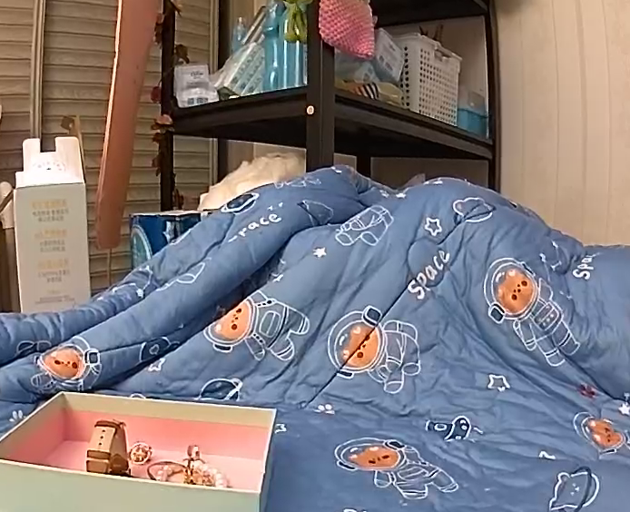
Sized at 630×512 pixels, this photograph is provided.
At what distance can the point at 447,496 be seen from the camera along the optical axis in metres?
0.406

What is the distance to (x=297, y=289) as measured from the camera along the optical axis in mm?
623

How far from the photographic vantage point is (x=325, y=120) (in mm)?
975

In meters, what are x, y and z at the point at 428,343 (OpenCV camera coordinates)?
(0.130, 0.095, 0.619)

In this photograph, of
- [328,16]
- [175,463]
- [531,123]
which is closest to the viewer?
[175,463]

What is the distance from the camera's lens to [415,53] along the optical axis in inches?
50.54

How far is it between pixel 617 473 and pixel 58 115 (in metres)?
1.815

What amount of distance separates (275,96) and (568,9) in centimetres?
96.5

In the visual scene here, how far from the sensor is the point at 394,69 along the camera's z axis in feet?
4.076

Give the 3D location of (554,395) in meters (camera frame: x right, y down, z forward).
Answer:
(0.278, 0.144, 0.583)

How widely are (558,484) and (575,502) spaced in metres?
0.030

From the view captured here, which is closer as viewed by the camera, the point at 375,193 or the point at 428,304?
the point at 428,304

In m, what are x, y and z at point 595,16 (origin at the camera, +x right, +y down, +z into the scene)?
(0.790, -0.701, 1.316)

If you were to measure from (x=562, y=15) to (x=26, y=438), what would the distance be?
1.621 metres

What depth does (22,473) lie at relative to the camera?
31.0 centimetres

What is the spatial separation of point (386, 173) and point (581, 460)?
4.597 ft

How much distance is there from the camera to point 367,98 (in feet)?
3.509

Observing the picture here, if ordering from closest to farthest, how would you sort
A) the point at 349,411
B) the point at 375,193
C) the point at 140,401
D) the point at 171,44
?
1. the point at 140,401
2. the point at 349,411
3. the point at 375,193
4. the point at 171,44

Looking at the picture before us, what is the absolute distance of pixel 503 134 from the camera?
1.566m

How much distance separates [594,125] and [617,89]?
12.9cm

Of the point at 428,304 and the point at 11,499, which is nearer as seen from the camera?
the point at 11,499

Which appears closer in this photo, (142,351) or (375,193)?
(142,351)

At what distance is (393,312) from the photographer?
625 mm
